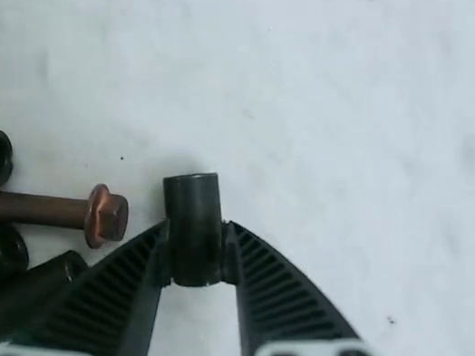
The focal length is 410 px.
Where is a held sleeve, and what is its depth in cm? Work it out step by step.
Position in the image: (192, 197)
Endpoints: (190, 175), (199, 286)
Apparent size = sqrt((199 - 190)**2 + (286 - 175)**2) = 111 px
Real size ~ 3.4 cm
Distance = focal length * real size / apparent size = 410 * 3.4 / 111 = 12.6 cm
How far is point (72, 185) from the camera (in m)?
0.141
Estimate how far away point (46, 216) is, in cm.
12.9
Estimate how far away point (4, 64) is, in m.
0.140
